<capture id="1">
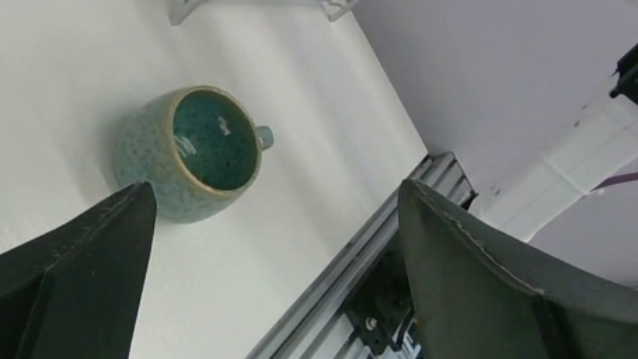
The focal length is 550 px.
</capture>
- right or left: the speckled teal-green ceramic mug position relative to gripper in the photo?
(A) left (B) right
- (A) left
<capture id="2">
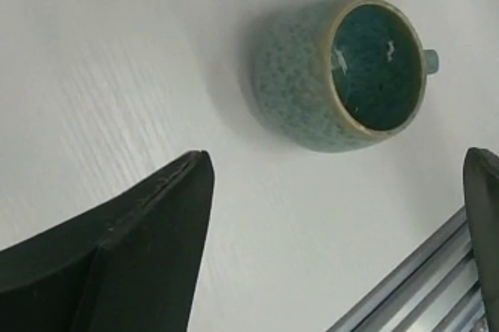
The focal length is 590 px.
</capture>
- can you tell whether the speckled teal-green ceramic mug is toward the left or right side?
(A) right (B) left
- (A) right
